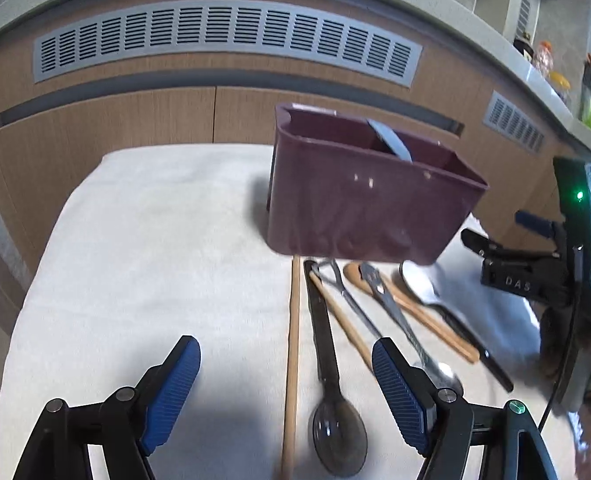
[request] Which would the camera see as farther away: the white towel at pixel 152,241 or point 301,78?
[reply] The farther one is point 301,78.
[request] Which of the dark plastic spoon at pixel 328,386 and the wooden spoon at pixel 416,311 is at the greater distance from the camera?
[reply] The wooden spoon, I'd say.
[request] The long wooden stick at pixel 291,320 — depth? Roughly is fine.
[reply] About 0.18 meters.
[request] Is the purple utensil holder at pixel 368,197 more distant from the camera than 0.08 meters? Answer yes or no.
[reply] yes
[request] Find the depth of point 398,156. Roughly is fine.
[reply] Around 0.19 meters.
[request] Let me check the distance from the purple utensil holder at pixel 368,197 to the white towel at pixel 152,241. Roughly is fine.
[reply] Just about 0.18 meters.
[request] I want to know how far point 237,73 is from the camera. Roughly is fine.
[reply] Close to 0.31 meters.
